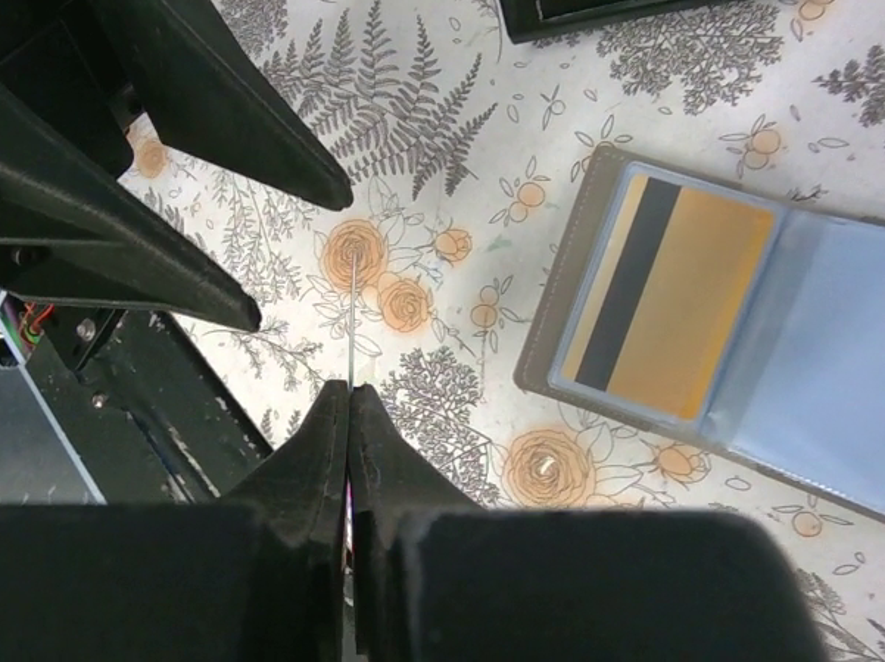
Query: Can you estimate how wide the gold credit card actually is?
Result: Approx. 54 millimeters
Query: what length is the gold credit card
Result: Approx. 86 millimeters
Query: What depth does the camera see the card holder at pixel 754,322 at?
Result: Approx. 243 millimeters
